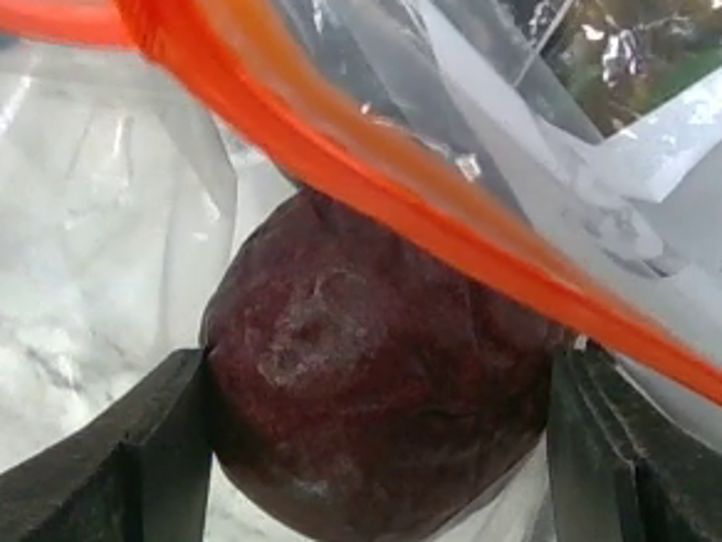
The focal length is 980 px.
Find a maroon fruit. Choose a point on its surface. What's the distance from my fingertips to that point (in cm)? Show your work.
Where the fingertips would meet: at (385, 367), depth: about 14.9 cm
Maroon fruit: at (384, 384), depth: about 13.2 cm
Forward = object depth - fingertip depth = 13.2 - 14.9 = -1.7 cm
Right of the fingertips: about 0.1 cm
Down from the fingertips: about 0.0 cm
Straight-line distance = sqrt(forward^2 + right^2 + down^2) = sqrt((-1.7)^2 + 0.1^2 + 0.0^2) = 1.7 cm
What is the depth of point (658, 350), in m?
0.123
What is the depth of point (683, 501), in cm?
8.6
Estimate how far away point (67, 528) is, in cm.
8.4
